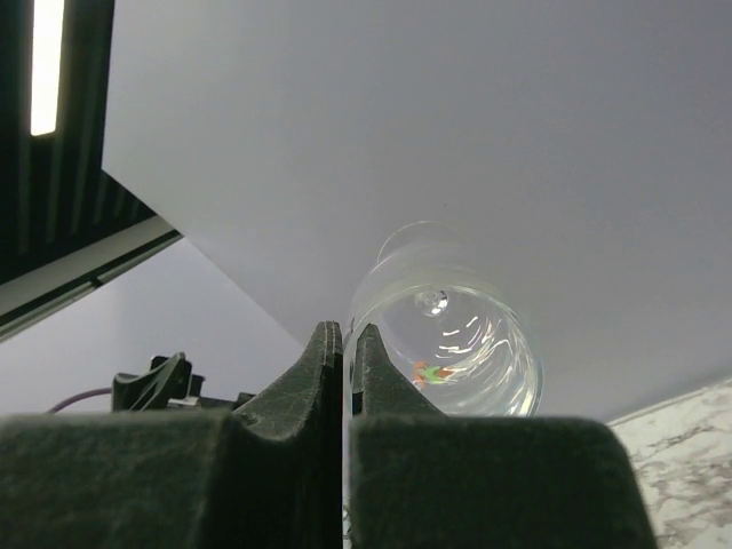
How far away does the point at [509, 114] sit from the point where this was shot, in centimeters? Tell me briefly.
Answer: That's 63.0 cm.
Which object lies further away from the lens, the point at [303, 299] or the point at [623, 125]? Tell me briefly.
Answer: I'd go with the point at [303, 299].
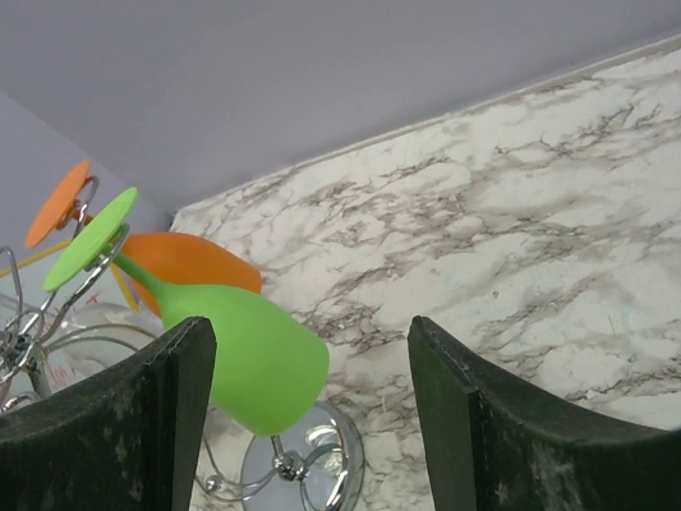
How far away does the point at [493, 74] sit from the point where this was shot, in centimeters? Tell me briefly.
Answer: That's 65.3 cm.
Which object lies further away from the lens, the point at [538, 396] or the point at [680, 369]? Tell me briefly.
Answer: I'd go with the point at [680, 369].
